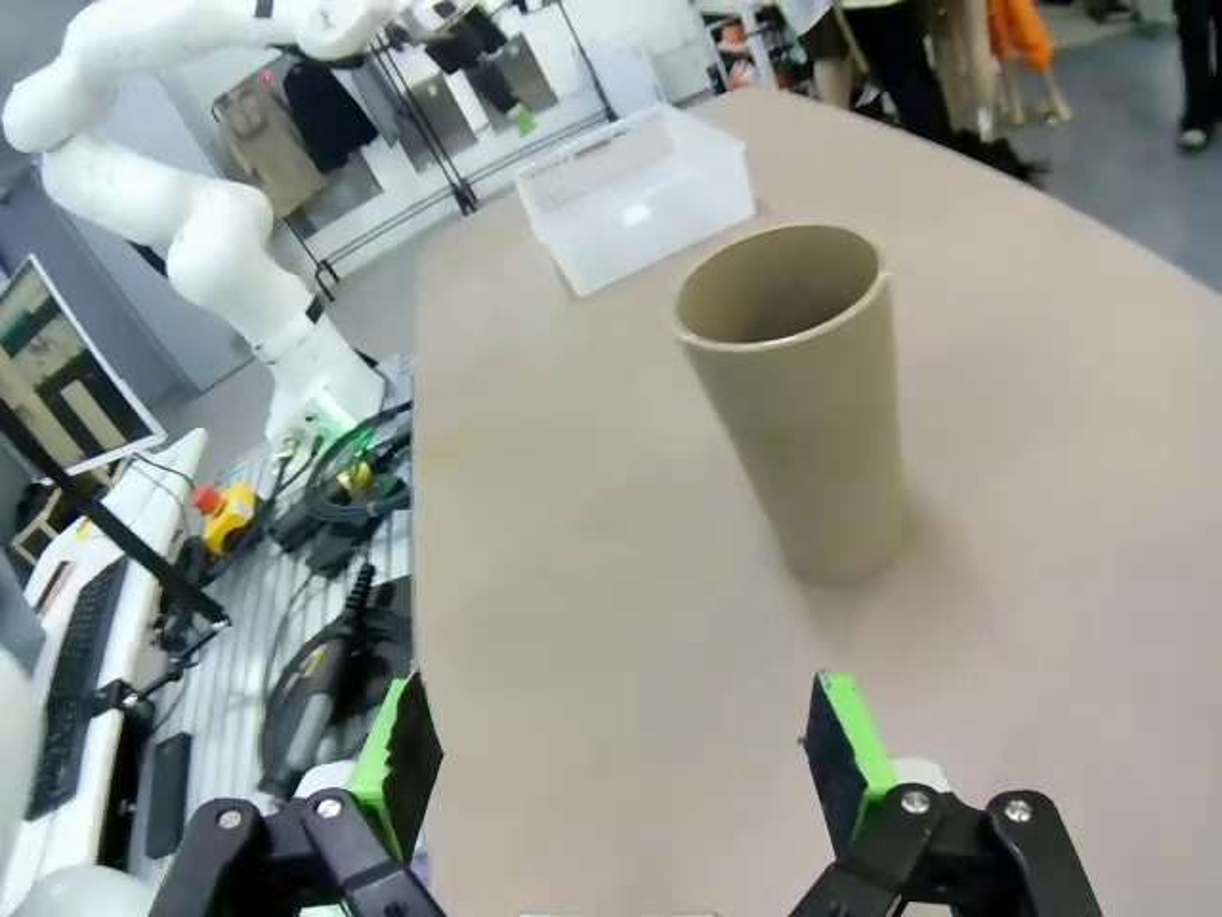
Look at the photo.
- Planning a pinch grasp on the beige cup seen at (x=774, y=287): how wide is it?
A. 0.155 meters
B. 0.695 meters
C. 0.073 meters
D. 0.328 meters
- C. 0.073 meters
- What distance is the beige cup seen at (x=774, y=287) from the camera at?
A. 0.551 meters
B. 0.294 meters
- B. 0.294 meters
